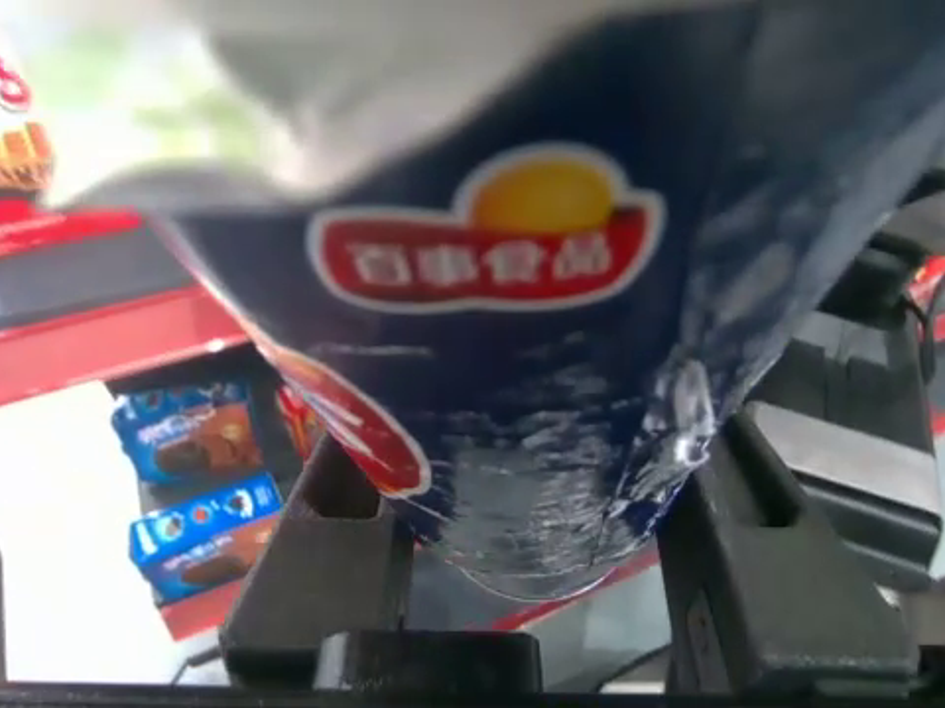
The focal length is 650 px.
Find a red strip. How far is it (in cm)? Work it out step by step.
Position in the image: (10, 364)
Edge pixels: (65, 316), (81, 381)
Apparent size = √((81 - 65)² + (381 - 316)²) = 67 px
True size ≈ 3.9 cm
Distance from the camera = focal length · true size / apparent size = 650 · 3.9 / 67 = 37.8 cm
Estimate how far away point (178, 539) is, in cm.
59.2
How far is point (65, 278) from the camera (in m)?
0.367
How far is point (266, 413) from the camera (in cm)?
68.5
